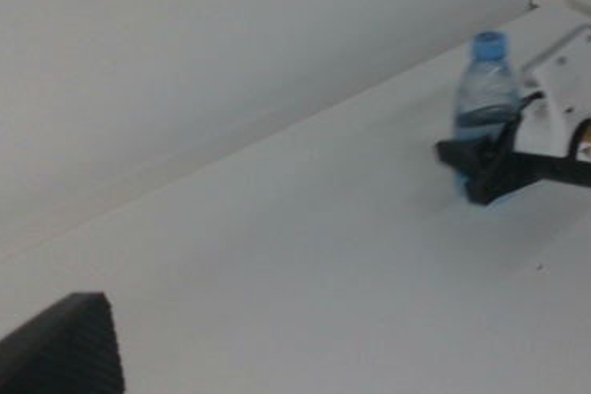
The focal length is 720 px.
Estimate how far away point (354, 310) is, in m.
0.588
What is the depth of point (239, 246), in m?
0.634
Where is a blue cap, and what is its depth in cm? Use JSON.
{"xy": [489, 42], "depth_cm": 64.5}
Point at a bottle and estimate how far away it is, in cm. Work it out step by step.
Pixel: (486, 96)
Endpoints: (486, 32), (486, 134)
Size in the image = 134 - 32 = 102 px
Real size: about 9.2 cm
Distance from the camera = focal length * real size / size in the image = 720 * 9.2 / 102 = 64.9 cm
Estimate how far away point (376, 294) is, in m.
0.601
